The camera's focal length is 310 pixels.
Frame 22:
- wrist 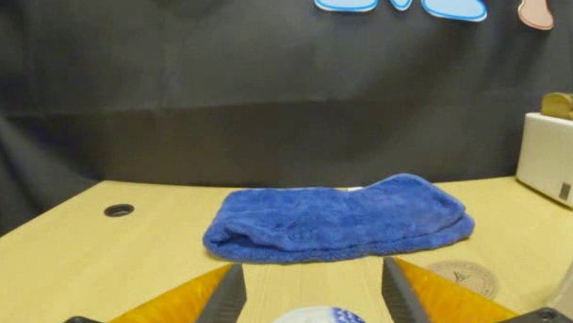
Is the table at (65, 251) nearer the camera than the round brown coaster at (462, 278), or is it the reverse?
The round brown coaster is closest.

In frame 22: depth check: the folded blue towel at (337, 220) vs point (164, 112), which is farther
It would be point (164, 112).

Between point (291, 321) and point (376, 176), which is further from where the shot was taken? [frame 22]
point (376, 176)

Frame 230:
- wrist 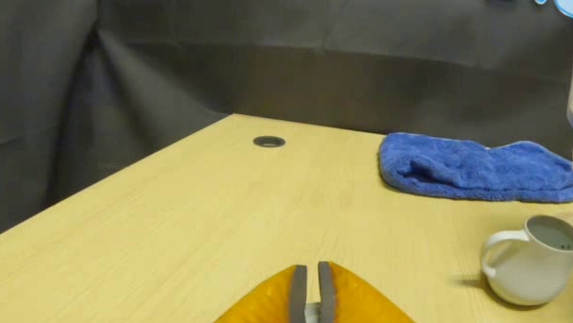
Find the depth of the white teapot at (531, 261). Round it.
The white teapot at (531, 261) sits about 6 in away.

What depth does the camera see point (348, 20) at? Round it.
Roughly 21 in.

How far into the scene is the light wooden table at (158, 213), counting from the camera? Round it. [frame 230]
It's 13 in away.

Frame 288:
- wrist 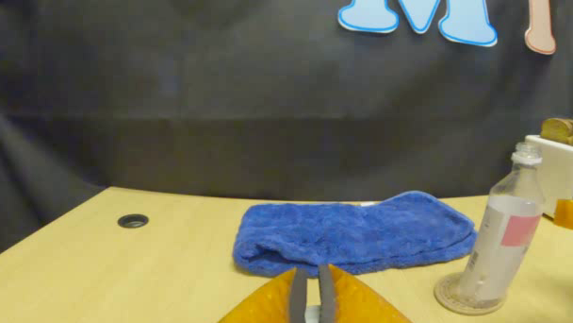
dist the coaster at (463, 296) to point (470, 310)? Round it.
The distance is about 1 in.

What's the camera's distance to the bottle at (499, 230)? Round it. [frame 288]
Looks like 9 in.

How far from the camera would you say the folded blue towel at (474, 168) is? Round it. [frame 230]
It's roughly 16 in from the lens.

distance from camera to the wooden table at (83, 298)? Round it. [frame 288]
The camera is 10 in from the wooden table at (83, 298).

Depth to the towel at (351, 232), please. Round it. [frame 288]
The towel at (351, 232) sits about 16 in away.

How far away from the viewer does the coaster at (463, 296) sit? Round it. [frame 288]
I'd estimate 11 in.

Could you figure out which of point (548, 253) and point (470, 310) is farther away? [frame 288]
That's point (548, 253).

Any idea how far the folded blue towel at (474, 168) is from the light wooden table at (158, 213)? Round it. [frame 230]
approx 18 in

